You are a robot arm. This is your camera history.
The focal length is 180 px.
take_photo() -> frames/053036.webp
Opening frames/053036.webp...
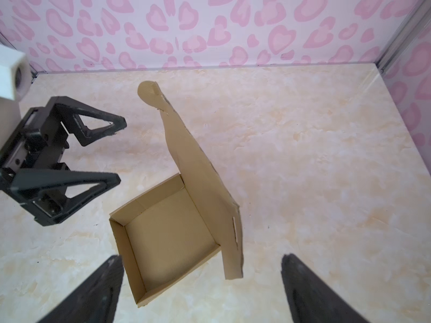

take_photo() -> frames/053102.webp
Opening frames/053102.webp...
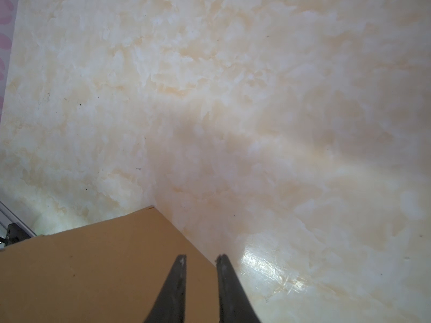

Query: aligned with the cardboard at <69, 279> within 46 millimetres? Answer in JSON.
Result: {"result": false}
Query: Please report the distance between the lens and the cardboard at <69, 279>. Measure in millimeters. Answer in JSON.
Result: {"result_mm": 131}
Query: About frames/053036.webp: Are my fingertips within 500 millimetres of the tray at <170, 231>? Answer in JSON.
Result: {"result": true}
